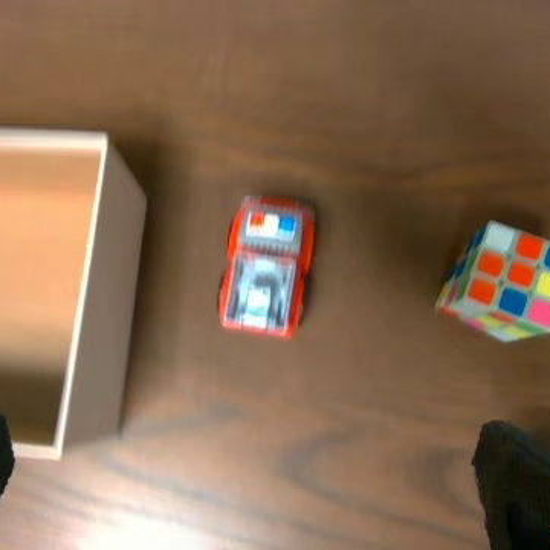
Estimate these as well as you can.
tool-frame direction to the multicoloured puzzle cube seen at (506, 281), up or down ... Down.
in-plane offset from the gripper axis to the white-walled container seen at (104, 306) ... Left by 9 cm; down by 8 cm.
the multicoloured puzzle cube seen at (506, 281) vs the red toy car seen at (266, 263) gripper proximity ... The red toy car.
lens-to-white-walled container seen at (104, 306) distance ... 32 cm.
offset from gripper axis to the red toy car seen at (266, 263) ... Right by 2 cm; down by 5 cm.
